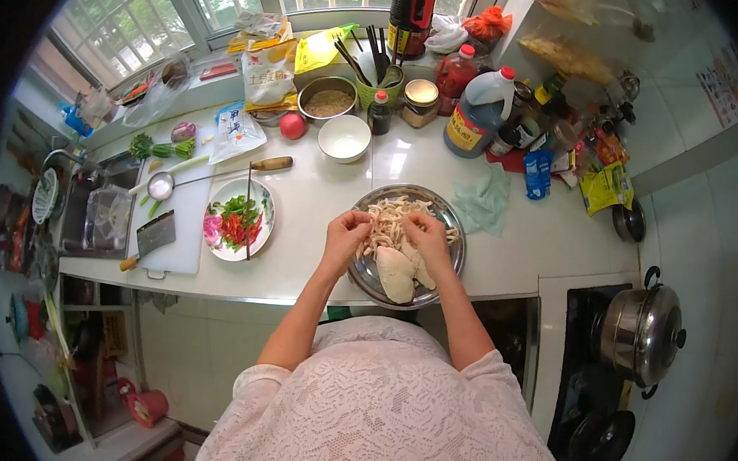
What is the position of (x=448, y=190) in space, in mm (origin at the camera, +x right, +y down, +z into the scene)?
(200, -103, 646)

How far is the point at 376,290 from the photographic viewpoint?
58.7 cm

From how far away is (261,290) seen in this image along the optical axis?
578mm

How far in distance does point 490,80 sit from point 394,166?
1.054 feet

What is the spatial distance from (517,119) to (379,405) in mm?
741

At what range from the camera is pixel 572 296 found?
592 millimetres

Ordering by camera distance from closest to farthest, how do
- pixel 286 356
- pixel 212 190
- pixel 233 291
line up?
pixel 286 356 < pixel 233 291 < pixel 212 190

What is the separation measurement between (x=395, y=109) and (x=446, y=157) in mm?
194

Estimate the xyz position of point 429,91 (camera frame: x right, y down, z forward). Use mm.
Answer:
(148, -357, 595)

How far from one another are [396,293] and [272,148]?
1.614 feet

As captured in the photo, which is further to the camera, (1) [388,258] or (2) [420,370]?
(1) [388,258]

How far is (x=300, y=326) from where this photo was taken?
378 mm

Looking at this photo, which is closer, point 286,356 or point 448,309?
point 286,356

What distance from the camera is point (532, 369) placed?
56.0cm

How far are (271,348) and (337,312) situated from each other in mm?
999

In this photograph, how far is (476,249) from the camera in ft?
2.031

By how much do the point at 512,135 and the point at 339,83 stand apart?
51.2 cm

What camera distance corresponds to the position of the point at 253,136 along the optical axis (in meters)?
0.631

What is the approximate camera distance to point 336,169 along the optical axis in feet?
2.154

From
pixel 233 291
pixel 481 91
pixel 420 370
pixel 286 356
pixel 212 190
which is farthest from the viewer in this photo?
pixel 212 190

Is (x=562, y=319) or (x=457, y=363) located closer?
(x=457, y=363)

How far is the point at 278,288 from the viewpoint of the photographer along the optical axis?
58.0 cm

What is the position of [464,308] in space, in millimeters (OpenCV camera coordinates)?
(155, 126, 397)
